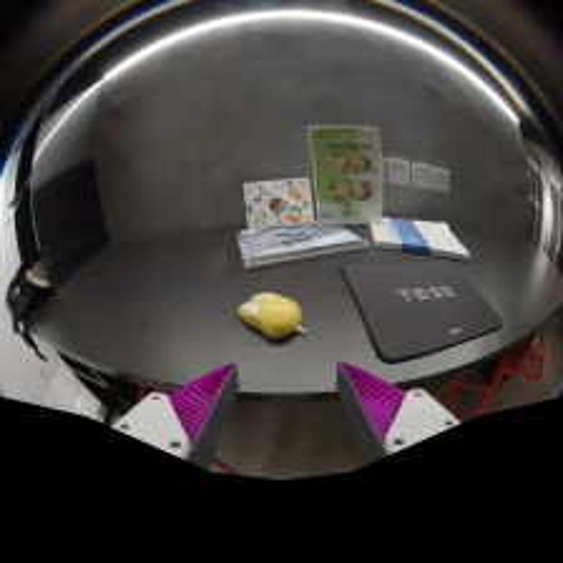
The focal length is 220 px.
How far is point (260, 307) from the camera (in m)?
0.297
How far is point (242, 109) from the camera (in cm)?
53.7
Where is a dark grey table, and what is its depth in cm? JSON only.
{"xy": [152, 297], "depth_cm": 38.6}
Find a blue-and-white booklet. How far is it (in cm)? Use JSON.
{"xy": [420, 237], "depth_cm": 52.0}
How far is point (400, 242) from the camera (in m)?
0.496
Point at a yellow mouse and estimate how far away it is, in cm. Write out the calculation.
Position in the image: (270, 315)
Edges: (262, 331), (280, 295)
Size in the image = √((280 − 262)² + (331 − 295)²) = 40 px
Real size ≈ 5.5 cm
Depth = focal length × real size ÷ size in the image = 220 × 5.5 ÷ 40 = 30.2 cm
